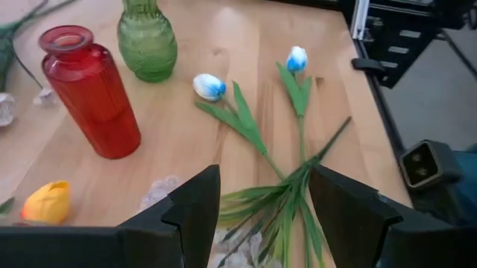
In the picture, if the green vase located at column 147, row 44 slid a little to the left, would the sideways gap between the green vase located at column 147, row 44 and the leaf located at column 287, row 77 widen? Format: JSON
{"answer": "yes"}
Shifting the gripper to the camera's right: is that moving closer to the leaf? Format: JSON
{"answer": "yes"}
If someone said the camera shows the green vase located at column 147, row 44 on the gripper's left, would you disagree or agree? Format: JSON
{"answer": "agree"}
